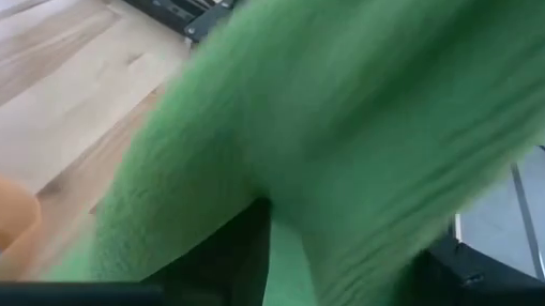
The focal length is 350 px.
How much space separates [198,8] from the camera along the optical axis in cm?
51.8

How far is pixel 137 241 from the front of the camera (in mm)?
100

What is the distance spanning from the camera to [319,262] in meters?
0.09

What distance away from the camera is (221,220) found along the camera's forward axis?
0.10 meters

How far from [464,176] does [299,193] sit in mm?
39

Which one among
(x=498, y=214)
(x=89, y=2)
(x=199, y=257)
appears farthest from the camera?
(x=498, y=214)

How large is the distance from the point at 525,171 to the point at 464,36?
3.05 meters

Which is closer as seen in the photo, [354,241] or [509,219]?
[354,241]

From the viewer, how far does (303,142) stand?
0.09m

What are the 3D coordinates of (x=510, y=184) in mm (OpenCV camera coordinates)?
(1641, 218, 2316)

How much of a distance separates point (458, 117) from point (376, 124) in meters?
0.02

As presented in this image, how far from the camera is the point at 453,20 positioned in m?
0.07

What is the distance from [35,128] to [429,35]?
0.37 metres

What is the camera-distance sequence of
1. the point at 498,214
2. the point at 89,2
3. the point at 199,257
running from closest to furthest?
the point at 199,257, the point at 89,2, the point at 498,214

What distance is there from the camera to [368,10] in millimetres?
73

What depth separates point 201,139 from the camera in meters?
0.09

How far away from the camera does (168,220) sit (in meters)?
0.10

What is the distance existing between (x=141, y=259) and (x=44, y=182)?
26.3 cm

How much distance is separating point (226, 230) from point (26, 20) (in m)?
0.46

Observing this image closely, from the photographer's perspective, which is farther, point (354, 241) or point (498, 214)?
point (498, 214)

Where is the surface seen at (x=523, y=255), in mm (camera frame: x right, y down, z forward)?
(1426, 582, 1904)

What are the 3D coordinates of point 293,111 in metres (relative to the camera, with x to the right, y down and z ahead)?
(0.005, -0.010, 0.085)

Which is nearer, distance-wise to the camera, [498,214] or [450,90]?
[450,90]
